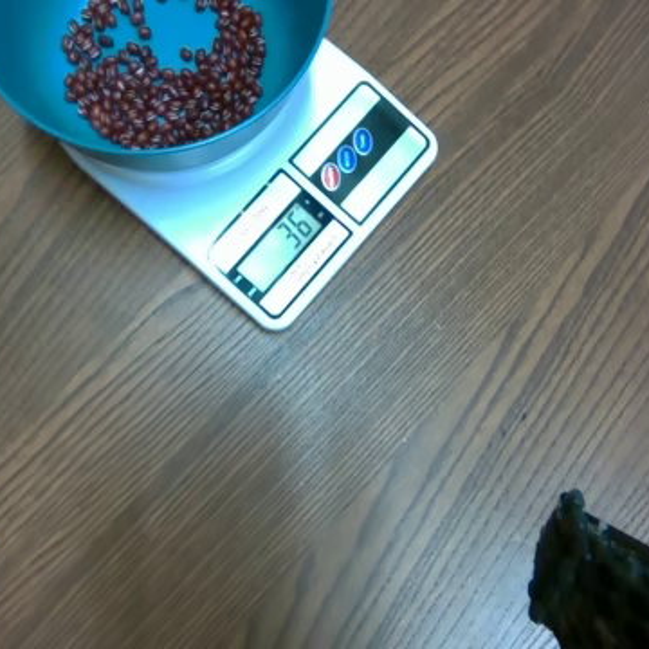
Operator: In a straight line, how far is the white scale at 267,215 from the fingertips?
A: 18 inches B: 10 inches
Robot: B
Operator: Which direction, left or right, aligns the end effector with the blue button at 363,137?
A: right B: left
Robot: A
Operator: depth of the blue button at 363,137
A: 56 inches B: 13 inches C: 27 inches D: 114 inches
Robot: B
